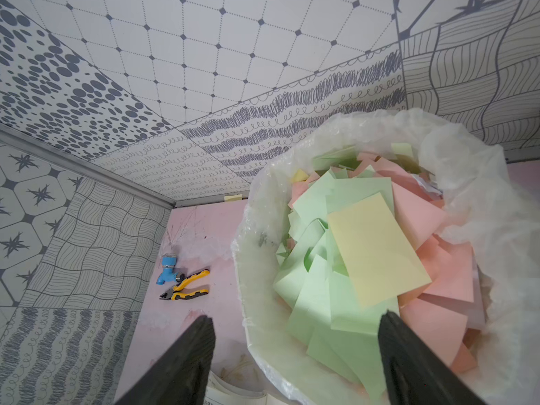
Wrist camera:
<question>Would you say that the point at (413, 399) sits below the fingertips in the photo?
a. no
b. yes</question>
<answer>b</answer>
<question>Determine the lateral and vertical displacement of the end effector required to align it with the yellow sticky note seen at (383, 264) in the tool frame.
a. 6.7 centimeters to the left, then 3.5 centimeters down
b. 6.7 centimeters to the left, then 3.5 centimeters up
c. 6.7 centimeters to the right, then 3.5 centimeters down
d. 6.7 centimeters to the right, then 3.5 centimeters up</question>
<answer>c</answer>
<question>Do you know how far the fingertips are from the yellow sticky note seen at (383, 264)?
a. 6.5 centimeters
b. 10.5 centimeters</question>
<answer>b</answer>
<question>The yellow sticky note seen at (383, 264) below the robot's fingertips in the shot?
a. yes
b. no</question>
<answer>b</answer>
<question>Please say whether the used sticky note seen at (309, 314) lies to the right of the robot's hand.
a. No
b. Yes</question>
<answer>b</answer>
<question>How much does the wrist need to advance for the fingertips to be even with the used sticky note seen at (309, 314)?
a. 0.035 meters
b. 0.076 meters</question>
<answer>b</answer>
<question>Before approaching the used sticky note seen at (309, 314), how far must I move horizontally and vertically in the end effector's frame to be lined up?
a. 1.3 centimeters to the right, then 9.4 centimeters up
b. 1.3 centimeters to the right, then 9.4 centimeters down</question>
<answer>b</answer>
